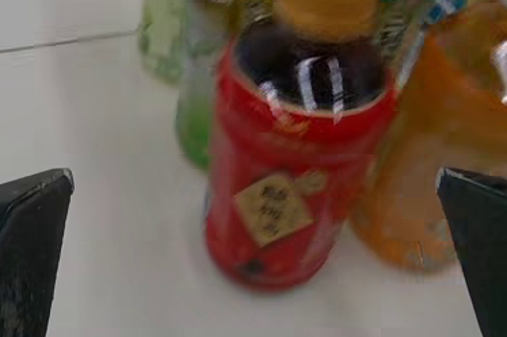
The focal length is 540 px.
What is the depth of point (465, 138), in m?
0.189
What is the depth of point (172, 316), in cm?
23.2
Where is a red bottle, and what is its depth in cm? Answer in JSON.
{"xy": [305, 98], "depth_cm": 16.9}
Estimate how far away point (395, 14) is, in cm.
23.8
